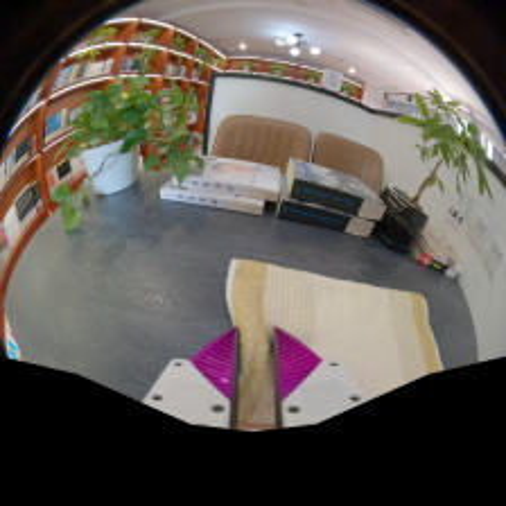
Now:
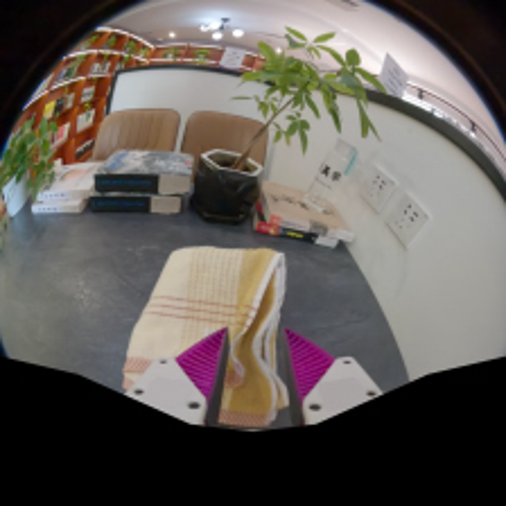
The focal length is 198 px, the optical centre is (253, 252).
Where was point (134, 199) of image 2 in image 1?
[333, 216]
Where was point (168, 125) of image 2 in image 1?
[300, 140]
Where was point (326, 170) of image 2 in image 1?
[455, 214]
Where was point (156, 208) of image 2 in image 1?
[351, 229]
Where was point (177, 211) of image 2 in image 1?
[366, 235]
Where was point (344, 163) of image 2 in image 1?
[464, 210]
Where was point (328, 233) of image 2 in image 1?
[453, 266]
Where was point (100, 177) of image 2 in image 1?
[301, 183]
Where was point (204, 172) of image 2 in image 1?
[396, 205]
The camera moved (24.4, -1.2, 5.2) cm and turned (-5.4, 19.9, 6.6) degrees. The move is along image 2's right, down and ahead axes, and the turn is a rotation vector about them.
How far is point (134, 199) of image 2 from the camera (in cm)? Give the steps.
In image 1: (333, 216)
Lens distortion: too large to triangulate
Estimated depth: about 32.1 cm
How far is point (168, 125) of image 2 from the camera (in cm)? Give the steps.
In image 1: (300, 140)
Lens distortion: too large to triangulate
Estimated depth: about 63.6 cm
